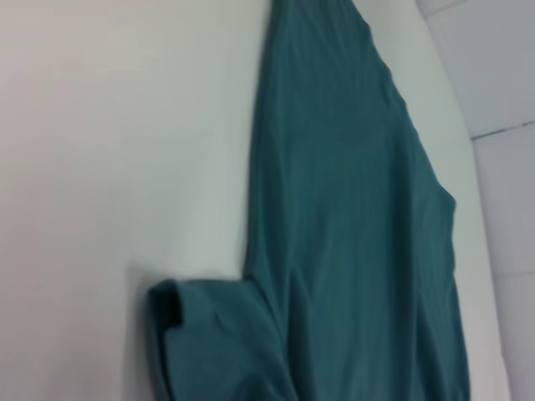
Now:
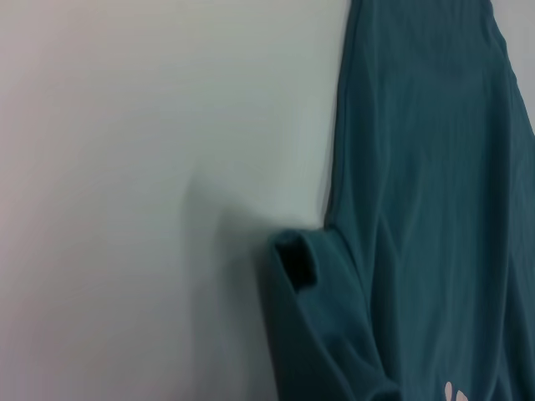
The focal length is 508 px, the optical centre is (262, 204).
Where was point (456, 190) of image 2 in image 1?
[364, 238]
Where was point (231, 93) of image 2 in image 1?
[153, 169]
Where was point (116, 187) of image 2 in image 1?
[52, 258]
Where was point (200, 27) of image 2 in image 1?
[124, 116]
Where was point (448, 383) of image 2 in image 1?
out of view
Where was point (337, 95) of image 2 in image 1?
[250, 163]
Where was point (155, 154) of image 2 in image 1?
[87, 227]
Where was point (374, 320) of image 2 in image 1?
[291, 360]
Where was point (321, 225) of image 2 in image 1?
[239, 277]
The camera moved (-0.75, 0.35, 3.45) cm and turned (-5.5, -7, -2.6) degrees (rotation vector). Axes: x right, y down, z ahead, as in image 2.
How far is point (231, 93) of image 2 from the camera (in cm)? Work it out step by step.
Same point in image 1: (153, 169)
Lens distortion: small
Without the rotation = (153, 169) rotated by (5.5, 7, 2.6) degrees = (218, 117)
Shift in y = 117 − 93 = 24 px
Pixels from centre = 117 − 204 = -87 px
Depth = (focal length × move down − pixels from centre × move ahead) / shift = (508 × 0.35 − (-87) × 3.45) / 24 = (177.8 − (-300.15)) / 24 = 477.95 / 24 = 19.9 cm
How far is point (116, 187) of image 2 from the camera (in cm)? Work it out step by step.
Same point in image 1: (52, 258)
Lens distortion: small
Without the rotation = (52, 258) rotated by (5.5, 7, 2.6) degrees = (121, 200)
Shift in y = 200 − 187 = 13 px
Pixels from centre = 200 − 204 = -4 px
Depth = (focal length × move down − pixels from centre × move ahead) / shift = (508 × 0.35 − (-4) × 3.45) / 13 = (177.8 − (-13.8)) / 13 = 191.6 / 13 = 14.7 cm
